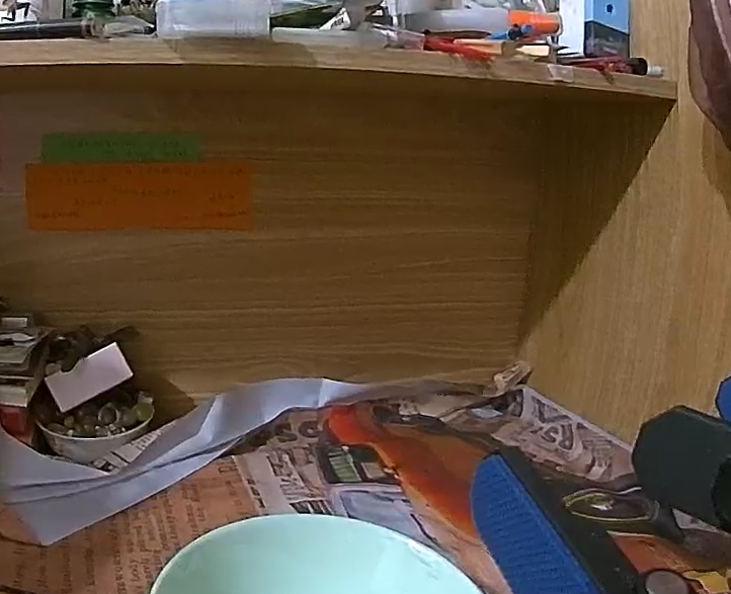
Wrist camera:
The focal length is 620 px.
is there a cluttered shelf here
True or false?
true
